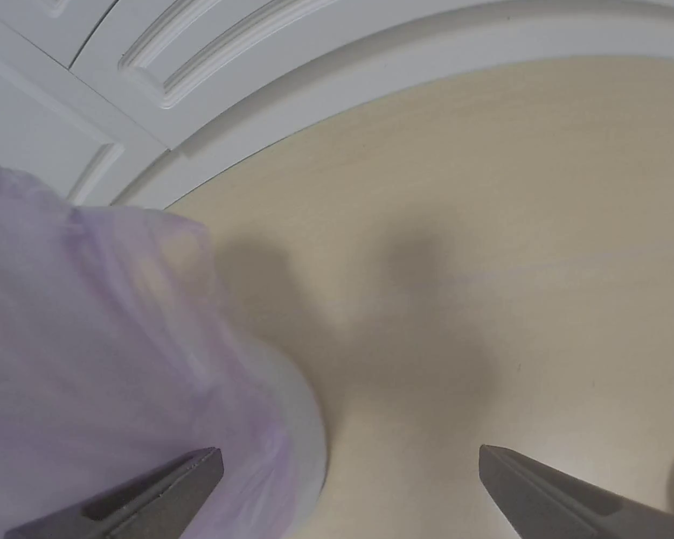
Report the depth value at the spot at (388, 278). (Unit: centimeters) 21 centimeters
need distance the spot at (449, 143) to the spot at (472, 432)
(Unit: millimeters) 239 millimeters
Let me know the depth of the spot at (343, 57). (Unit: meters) 0.27 meters
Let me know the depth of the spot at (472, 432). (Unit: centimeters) 14 centimeters
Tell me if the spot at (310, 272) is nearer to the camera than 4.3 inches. no
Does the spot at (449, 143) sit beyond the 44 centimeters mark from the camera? no
